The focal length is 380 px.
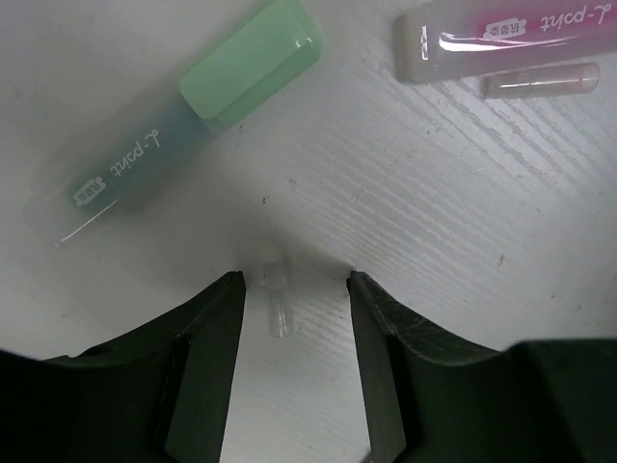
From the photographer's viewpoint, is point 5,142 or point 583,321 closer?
point 5,142

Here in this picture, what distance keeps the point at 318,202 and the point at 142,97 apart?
0.07 meters

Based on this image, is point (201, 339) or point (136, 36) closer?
point (201, 339)

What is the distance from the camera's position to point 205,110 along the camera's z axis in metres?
0.12

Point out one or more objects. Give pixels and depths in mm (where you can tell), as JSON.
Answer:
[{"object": "pink highlighter", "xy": [511, 39], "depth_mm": 116}, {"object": "green highlighter", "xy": [183, 125], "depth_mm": 120}, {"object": "small clear cap", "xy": [277, 305]}]

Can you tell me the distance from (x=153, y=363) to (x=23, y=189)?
0.375 feet

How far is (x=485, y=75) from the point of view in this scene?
0.429 feet

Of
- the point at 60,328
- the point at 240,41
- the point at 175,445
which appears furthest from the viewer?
the point at 60,328

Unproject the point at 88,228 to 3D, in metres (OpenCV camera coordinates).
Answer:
(-0.085, -0.003, 0.143)

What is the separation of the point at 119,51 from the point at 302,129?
2.61 inches

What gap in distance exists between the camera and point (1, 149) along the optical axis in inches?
5.26

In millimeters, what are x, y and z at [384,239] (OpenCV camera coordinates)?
(29, 1, 148)

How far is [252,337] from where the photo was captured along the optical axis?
6.29 inches

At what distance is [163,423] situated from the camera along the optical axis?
0.07 m

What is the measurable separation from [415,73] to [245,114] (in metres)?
0.06

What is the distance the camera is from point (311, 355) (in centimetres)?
16.3

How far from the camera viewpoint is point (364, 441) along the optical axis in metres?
0.18

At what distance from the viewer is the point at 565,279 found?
0.16 metres
